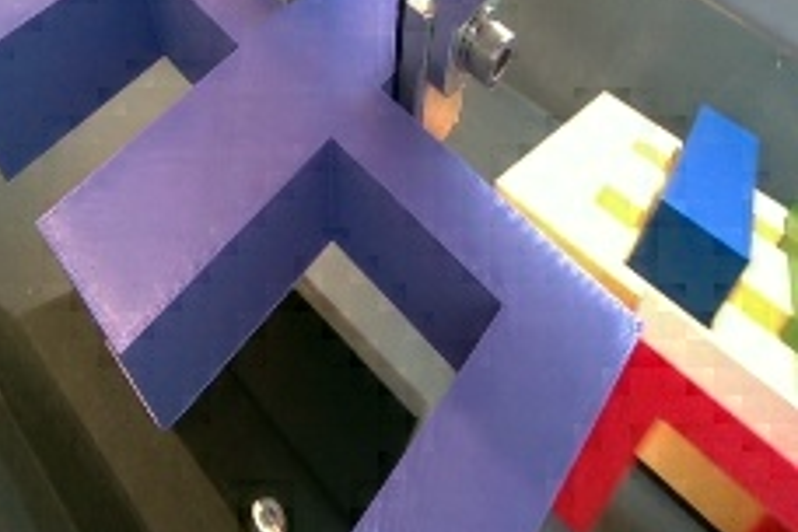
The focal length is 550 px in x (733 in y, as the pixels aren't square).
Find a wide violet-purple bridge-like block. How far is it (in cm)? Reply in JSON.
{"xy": [288, 141], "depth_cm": 12.0}
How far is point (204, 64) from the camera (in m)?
0.157
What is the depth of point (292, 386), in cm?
17.8
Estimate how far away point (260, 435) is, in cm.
18.4
